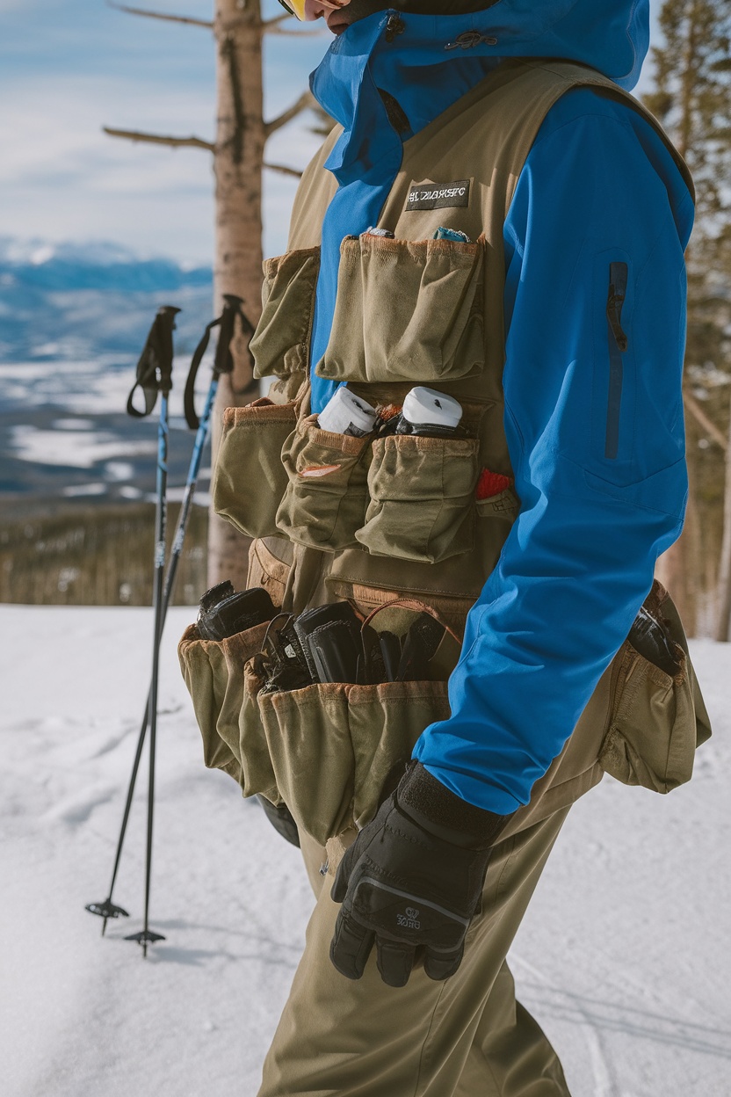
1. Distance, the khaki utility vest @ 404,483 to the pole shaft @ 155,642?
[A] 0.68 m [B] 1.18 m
[B] 1.18 m
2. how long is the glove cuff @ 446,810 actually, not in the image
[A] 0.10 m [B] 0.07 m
[A] 0.10 m
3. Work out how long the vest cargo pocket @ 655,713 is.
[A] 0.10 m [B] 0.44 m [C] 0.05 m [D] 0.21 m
[D] 0.21 m
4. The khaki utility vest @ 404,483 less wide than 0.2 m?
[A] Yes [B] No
[B] No
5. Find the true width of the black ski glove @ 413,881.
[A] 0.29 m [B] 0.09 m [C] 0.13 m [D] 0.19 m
[C] 0.13 m
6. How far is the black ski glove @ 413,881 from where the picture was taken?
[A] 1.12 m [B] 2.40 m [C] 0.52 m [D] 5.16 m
[A] 1.12 m
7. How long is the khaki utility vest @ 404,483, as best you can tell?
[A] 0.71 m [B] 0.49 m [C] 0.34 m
[A] 0.71 m
